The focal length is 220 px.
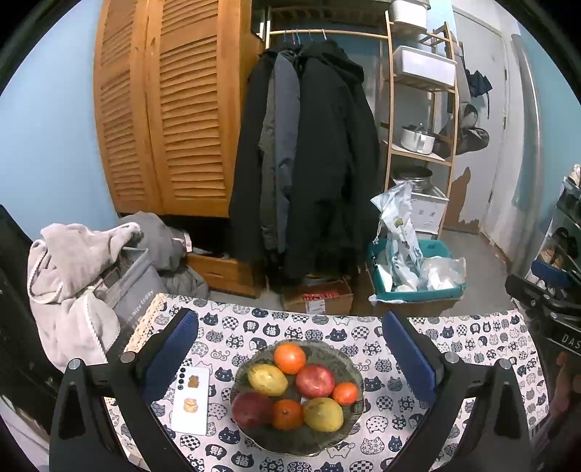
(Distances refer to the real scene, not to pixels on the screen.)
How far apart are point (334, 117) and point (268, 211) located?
0.34m

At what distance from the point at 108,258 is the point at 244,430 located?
582mm

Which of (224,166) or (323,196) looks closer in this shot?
(323,196)

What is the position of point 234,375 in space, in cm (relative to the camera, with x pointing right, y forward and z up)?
(-11.8, 40.9, -28.0)

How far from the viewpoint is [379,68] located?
72.3cm

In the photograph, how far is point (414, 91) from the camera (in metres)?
0.76

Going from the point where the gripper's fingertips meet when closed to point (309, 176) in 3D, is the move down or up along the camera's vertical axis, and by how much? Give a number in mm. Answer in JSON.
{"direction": "up", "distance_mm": 218}

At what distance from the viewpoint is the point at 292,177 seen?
23.42 inches

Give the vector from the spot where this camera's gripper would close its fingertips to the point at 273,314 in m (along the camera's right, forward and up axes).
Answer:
(-0.037, 0.390, -0.133)

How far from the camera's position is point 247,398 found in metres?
0.29

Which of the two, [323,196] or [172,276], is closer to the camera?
[323,196]

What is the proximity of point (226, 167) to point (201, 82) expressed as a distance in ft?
1.03

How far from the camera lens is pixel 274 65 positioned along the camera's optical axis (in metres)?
0.50

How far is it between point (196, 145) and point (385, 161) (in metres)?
0.70

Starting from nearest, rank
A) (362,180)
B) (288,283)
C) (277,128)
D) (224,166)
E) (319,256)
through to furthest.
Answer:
(277,128) → (362,180) → (224,166) → (319,256) → (288,283)

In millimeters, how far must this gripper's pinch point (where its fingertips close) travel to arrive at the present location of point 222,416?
379

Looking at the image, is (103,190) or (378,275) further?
(103,190)

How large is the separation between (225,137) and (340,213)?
45.2cm

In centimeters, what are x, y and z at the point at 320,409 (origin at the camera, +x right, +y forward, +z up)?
(5.0, 27.9, -26.0)

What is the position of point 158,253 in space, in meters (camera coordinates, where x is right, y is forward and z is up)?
(-0.485, 0.729, -0.032)

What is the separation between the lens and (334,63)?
1.617 feet

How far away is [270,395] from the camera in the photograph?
34.6cm

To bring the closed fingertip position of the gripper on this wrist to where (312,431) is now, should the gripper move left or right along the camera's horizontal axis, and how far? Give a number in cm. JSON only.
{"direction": "right", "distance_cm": 4.3}

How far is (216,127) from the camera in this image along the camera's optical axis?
0.62 m

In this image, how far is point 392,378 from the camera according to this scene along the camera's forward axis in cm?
36.2

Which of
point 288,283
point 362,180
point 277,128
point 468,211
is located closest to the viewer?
point 277,128

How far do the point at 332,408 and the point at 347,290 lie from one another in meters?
0.63
